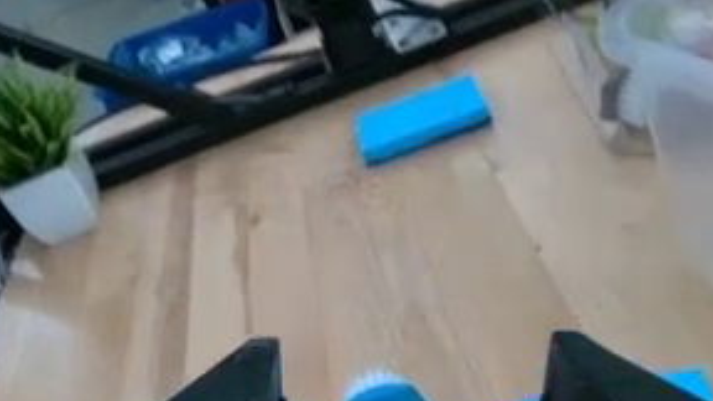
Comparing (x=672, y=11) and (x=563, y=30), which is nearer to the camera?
(x=672, y=11)

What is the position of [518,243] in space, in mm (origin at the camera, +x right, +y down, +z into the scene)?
(100, 27, 499)

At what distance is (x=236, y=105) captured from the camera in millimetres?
751

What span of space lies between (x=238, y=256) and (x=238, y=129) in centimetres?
19.5

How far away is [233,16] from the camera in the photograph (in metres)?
2.596

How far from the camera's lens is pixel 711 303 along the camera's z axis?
1.350ft

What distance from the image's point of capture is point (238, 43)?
252.9cm

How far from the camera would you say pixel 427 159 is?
24.33 inches

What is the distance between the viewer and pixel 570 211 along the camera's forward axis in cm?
50.7

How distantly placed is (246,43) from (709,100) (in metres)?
2.258

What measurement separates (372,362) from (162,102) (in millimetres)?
381

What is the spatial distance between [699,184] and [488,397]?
14.6 centimetres

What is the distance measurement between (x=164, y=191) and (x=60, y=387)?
233 mm

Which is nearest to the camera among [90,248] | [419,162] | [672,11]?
[672,11]

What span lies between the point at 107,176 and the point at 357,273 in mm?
342

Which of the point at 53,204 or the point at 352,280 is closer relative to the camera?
the point at 352,280

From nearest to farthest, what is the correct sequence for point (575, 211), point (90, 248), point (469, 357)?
point (469, 357), point (575, 211), point (90, 248)

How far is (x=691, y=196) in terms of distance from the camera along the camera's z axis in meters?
0.389

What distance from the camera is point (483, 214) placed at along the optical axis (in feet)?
1.756

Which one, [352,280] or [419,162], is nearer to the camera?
[352,280]

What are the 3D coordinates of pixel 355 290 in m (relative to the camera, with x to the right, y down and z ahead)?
(-0.001, 0.059, 0.515)

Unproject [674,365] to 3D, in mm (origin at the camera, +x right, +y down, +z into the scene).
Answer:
(153, 80, 387)

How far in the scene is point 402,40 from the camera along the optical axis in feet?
2.482
